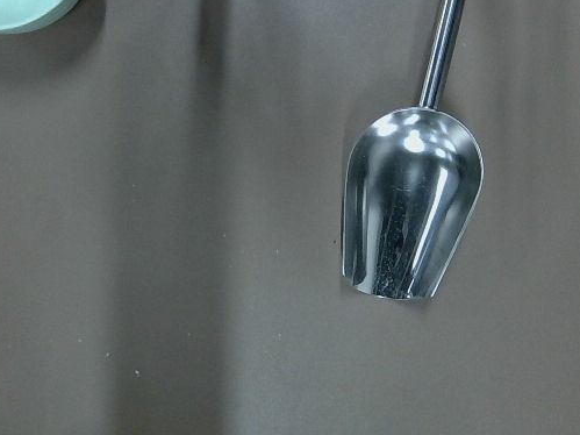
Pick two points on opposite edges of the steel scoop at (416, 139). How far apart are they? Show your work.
Actual size ≈ 8.4 cm
Edge pixels: (374, 122), (482, 165)
Size in the image = sqrt((482 - 374)^2 + (165 - 122)^2) = 116 px
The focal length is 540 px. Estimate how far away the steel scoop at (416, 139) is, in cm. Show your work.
Depth = focal length * actual size / size in the image = 540 * 8.4 / 116 = 39.1 cm
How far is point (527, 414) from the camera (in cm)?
41.1
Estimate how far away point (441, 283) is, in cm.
42.0
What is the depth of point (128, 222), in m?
0.426
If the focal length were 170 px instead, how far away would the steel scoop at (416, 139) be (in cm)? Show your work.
Depth = focal length * actual size / size in the image = 170 * 8.4 / 116 = 12.3 cm
